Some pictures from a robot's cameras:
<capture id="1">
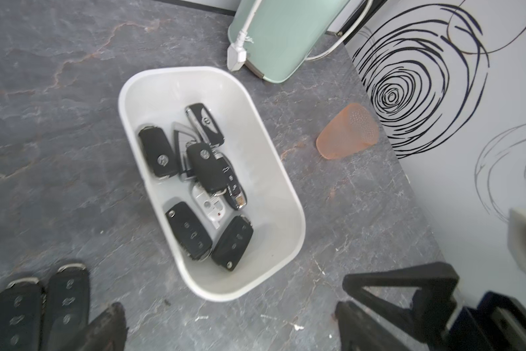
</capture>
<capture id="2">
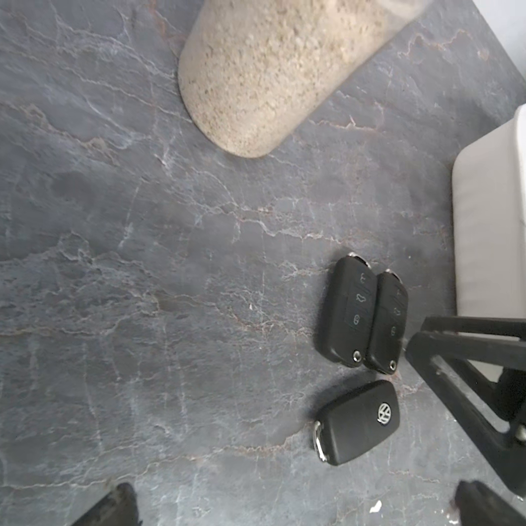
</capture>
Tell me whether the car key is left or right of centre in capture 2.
Right.
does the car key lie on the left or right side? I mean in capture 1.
Left.
